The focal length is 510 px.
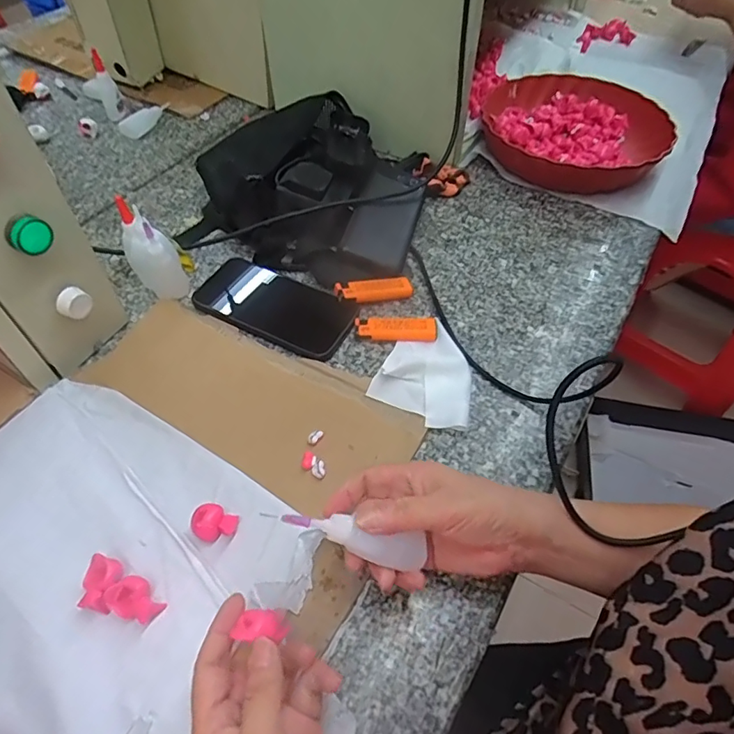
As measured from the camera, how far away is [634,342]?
1.235m

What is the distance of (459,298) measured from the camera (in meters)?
0.542

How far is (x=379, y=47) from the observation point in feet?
2.188

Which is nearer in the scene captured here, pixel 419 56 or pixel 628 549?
pixel 628 549

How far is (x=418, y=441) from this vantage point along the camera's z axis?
43.7 cm

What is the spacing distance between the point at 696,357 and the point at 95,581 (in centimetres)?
160.5

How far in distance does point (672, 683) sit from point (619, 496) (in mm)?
1078

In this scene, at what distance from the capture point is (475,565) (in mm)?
332

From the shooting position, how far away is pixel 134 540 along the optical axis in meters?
0.366

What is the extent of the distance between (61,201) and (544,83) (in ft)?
2.253

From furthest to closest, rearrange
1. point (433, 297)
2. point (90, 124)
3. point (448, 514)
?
point (90, 124) → point (433, 297) → point (448, 514)

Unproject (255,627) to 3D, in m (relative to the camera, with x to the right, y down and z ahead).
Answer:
(-0.064, 0.149, 0.289)

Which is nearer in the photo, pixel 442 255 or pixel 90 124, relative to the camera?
pixel 442 255

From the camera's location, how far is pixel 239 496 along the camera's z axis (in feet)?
1.273

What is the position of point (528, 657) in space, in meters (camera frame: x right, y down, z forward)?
(0.147, 0.264, 0.460)

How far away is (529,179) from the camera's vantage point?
66.3cm

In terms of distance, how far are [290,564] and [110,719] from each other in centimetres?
13.5

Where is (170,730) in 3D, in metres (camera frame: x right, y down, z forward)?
(-0.117, 0.218, 0.303)

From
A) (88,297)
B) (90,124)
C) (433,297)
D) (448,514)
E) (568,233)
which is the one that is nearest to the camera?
(448,514)

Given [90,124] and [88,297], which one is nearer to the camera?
[88,297]

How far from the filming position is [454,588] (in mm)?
364

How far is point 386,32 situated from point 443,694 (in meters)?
0.712

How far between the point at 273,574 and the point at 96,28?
2.736 ft
